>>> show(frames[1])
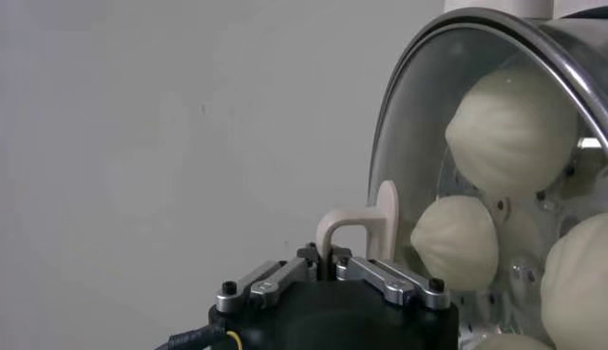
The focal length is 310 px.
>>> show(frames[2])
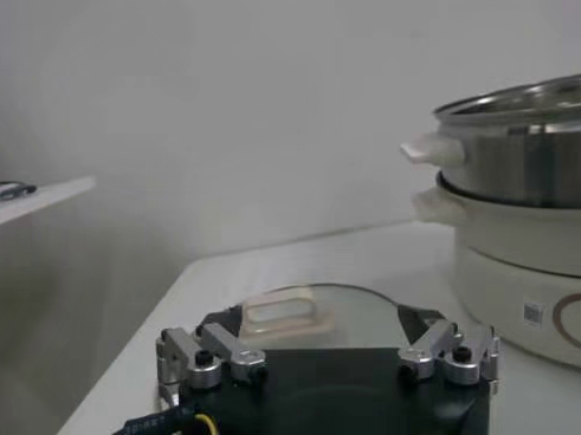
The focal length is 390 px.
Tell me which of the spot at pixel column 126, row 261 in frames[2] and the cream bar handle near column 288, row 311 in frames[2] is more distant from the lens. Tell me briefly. The spot at pixel column 126, row 261 in frames[2] is more distant.
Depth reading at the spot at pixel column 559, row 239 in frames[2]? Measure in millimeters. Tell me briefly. 286 millimetres or so.
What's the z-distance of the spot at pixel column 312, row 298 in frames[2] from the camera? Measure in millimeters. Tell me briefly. That's 405 millimetres.
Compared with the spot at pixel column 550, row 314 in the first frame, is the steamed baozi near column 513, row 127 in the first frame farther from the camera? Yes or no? yes
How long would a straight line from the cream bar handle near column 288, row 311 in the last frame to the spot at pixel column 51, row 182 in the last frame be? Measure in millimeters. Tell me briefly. Straight line: 611 millimetres.
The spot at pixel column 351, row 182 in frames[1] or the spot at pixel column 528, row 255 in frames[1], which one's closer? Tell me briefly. That's the spot at pixel column 528, row 255 in frames[1].
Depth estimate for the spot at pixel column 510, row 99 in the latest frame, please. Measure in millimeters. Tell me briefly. 473 millimetres, roughly.
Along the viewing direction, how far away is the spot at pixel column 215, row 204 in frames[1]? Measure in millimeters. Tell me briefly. The depth is 525 millimetres.
